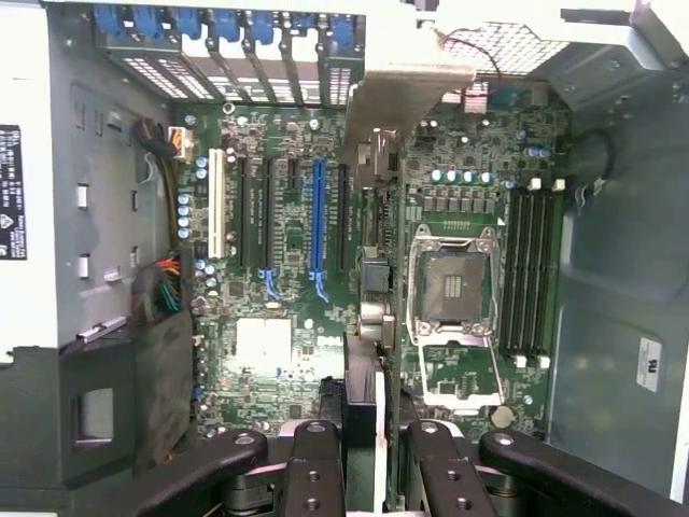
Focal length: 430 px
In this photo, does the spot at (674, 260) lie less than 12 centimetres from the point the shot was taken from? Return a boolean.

False

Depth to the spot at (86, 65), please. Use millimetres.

Roughly 228 millimetres.

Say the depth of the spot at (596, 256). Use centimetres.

Roughly 31.3 centimetres.

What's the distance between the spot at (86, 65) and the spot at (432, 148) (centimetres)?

Roughly 24.5 centimetres.

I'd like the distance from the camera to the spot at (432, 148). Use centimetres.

Roughly 34.8 centimetres.

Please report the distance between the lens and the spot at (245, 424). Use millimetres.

Roughly 368 millimetres.

